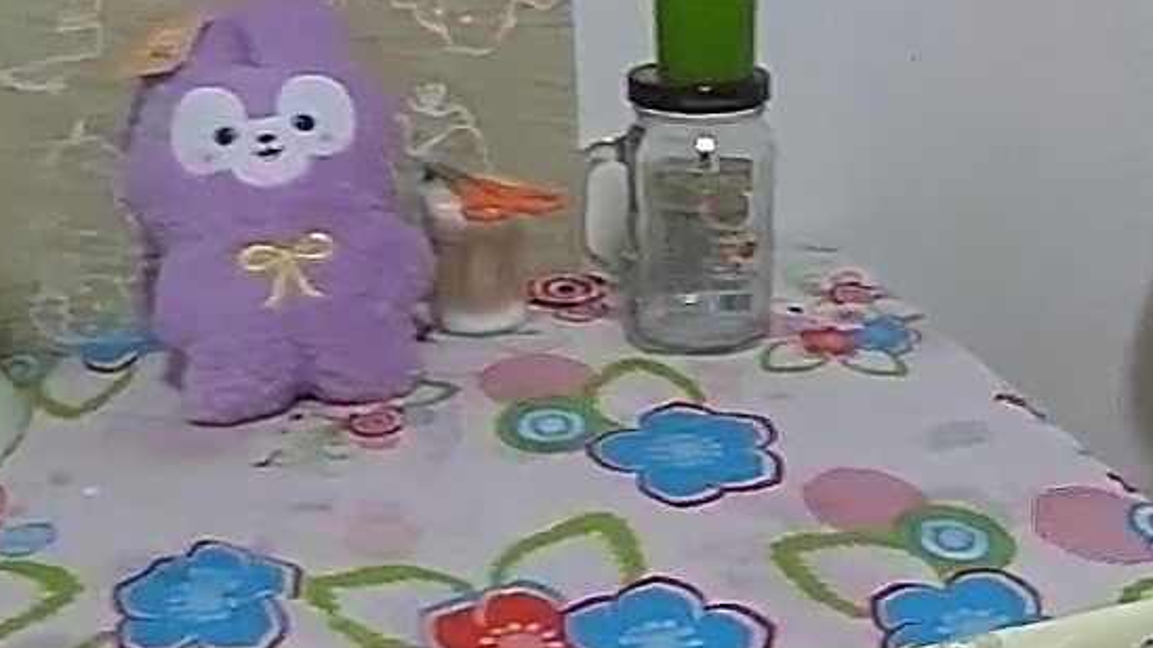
> Sliding the purple plush toy straight sideways out of the frame, which way is the shorter trip, right or left?
left
> Would the centre of the photo get closer to the purple plush toy if the purple plush toy were nudged slightly leftward?
no
